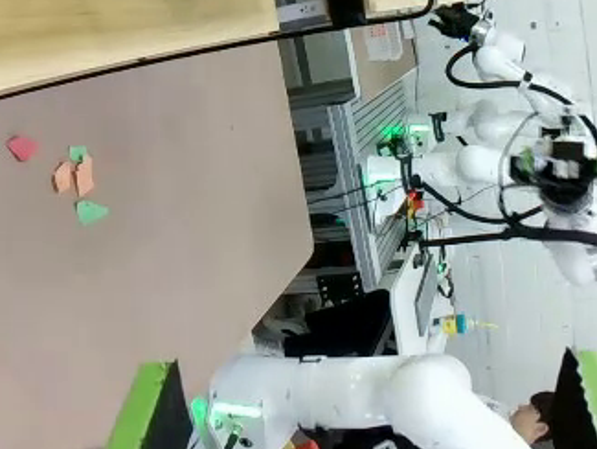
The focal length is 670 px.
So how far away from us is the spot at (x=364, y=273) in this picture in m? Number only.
2.11
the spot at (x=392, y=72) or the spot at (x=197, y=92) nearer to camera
spot at (x=197, y=92)
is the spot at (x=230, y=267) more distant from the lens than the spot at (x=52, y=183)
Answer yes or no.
Yes
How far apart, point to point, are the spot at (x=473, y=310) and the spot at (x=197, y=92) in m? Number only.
3.36
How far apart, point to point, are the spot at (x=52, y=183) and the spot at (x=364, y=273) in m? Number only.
1.64
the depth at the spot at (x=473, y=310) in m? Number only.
3.87
